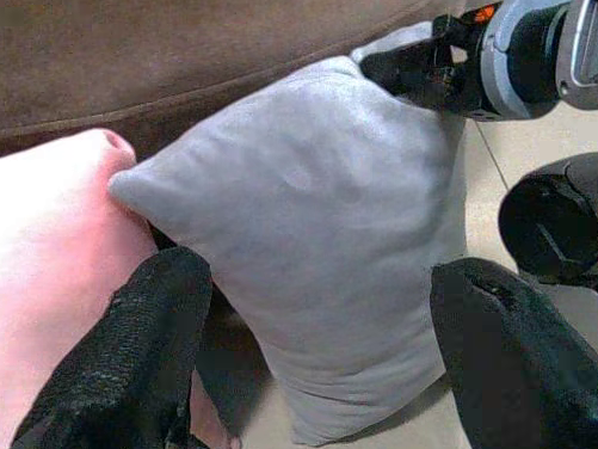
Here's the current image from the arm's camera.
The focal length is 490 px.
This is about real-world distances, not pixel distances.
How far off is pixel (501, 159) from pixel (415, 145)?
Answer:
22.6 in.
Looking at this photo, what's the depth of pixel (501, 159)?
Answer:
32.5 in.
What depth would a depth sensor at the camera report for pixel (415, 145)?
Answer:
12.5 in.
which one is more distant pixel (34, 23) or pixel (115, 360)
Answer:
Pixel (34, 23).
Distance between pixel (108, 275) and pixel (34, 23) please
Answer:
7.5 in.
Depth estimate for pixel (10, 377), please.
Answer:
13.3 in.
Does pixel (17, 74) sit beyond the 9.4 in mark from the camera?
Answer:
Yes.
